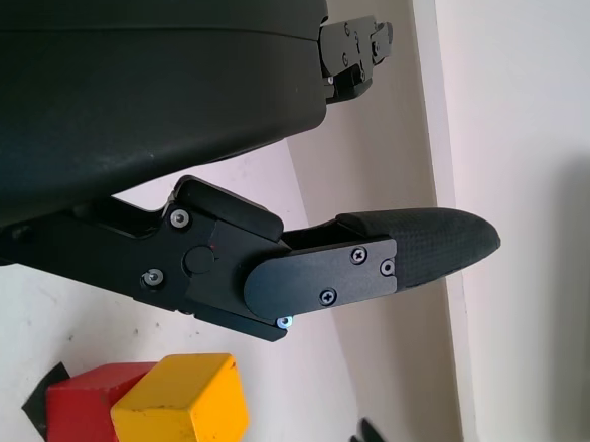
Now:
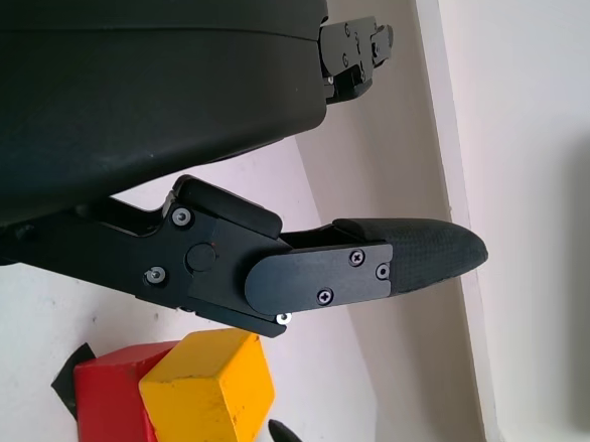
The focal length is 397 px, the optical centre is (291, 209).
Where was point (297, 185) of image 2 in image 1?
[289, 193]
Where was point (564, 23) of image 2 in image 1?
[561, 45]
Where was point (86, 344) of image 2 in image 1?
[60, 364]
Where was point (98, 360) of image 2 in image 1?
[72, 381]
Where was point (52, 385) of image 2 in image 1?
[23, 407]
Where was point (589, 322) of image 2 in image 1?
[572, 340]
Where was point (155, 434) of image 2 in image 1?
out of view
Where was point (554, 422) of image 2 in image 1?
[533, 435]
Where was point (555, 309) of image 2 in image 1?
[539, 326]
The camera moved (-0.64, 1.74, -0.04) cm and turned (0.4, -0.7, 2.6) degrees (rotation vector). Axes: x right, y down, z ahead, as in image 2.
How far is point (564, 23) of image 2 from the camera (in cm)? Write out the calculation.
Same point in image 1: (561, 45)
Lens distortion: small
With the camera's turn undone = (561, 45) rotated by (-0.4, 0.7, -2.6) degrees = (560, 35)
Shift in y = 35 - 23 = 12 px
Pixels from centre = 35 - 209 = -174 px
Depth = (focal length · move down - pixels from centre · move ahead) / shift = (397 · 1.74 - (-174) · (-0.04)) / 12 = (690.78 - 6.96) / 12 = 683.82 / 12 = 57.0 cm
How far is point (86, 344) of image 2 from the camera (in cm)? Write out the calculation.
Same point in image 1: (60, 364)
Lens distortion: small
With the camera's turn undone = (60, 364) rotated by (-0.4, 0.7, -2.6) degrees = (73, 376)
Shift in y = 376 - 344 = 32 px
Pixels from centre = 376 - 209 = 167 px
Depth = (focal length · move down - pixels from centre · move ahead) / shift = (397 · 1.74 - 167 · (-0.04)) / 32 = (690.78 - (-6.68)) / 32 = 697.46 / 32 = 21.8 cm
